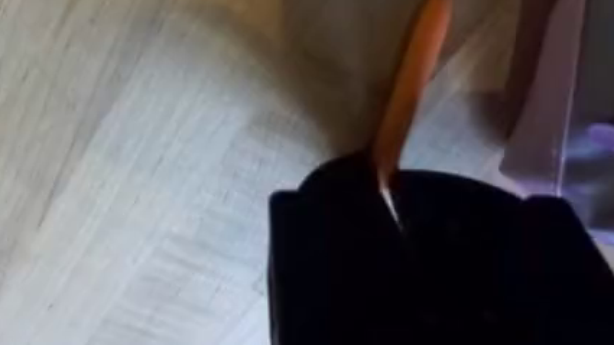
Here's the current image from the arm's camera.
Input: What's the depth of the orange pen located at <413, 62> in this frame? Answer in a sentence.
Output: From the viewpoint of this photo, the orange pen located at <413, 62> is 18.6 centimeters away.
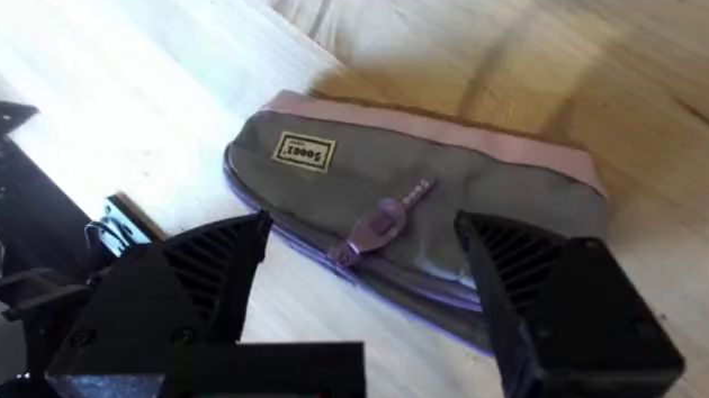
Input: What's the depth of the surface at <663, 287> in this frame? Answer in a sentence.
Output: From the viewpoint of this photo, the surface at <663, 287> is 23.1 centimeters away.
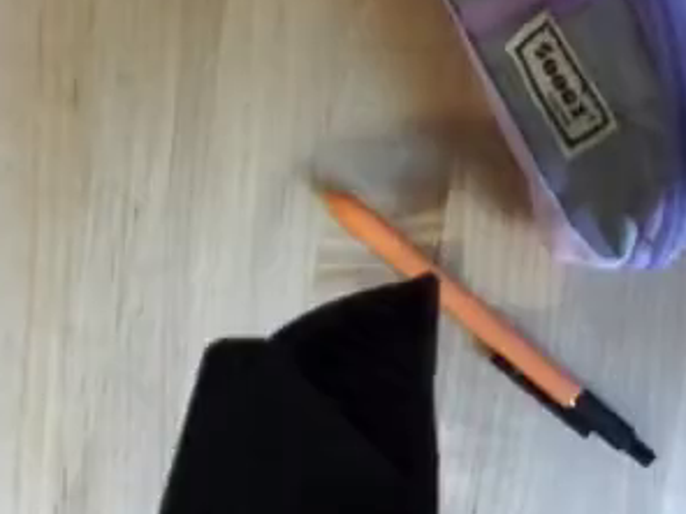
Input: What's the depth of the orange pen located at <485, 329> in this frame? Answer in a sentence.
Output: From the viewpoint of this photo, the orange pen located at <485, 329> is 29.5 centimeters away.
